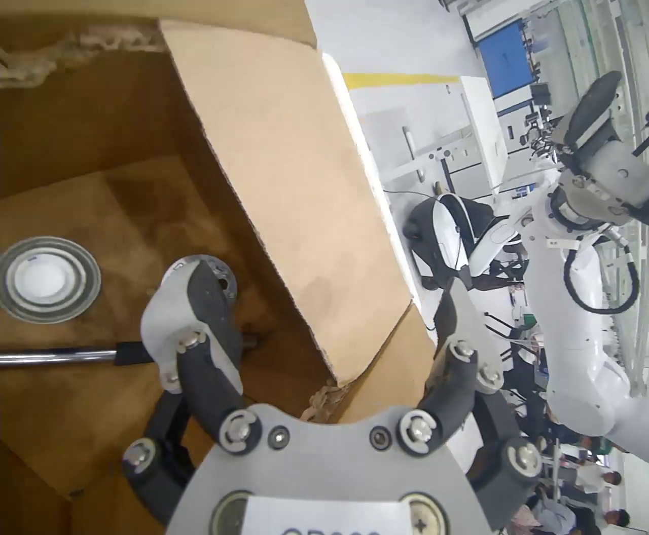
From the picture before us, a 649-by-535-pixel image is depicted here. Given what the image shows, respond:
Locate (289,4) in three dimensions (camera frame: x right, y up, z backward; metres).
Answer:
(-0.028, 0.177, -0.150)

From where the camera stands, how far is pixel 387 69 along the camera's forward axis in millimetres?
2012

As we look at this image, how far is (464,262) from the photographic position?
1.741 metres

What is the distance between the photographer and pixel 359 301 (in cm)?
18.2

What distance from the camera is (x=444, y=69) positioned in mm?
3164

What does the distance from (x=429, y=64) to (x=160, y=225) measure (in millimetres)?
3752

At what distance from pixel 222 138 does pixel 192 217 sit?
157mm

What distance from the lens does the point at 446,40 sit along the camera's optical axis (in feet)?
11.469

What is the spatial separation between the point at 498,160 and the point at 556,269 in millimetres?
1377

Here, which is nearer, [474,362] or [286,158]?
[474,362]

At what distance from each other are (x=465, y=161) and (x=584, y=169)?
116.50 inches

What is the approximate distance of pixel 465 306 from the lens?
0.100 meters

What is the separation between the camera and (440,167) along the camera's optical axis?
2.555 meters

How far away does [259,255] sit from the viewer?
0.273m

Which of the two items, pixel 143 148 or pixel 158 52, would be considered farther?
pixel 143 148

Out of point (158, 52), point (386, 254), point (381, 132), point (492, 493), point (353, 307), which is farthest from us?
point (381, 132)

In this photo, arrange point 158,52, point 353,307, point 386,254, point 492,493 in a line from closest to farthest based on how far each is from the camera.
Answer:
point 492,493 < point 158,52 < point 353,307 < point 386,254

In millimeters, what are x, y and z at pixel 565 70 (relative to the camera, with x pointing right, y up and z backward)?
(5052, 4277, -4512)

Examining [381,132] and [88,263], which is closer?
[88,263]

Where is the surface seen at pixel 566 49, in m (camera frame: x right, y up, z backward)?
(4.946, 4.595, -4.287)

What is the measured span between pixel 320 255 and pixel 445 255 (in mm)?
1711

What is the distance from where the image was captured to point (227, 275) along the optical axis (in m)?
0.208

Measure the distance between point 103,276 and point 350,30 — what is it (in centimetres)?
234.3
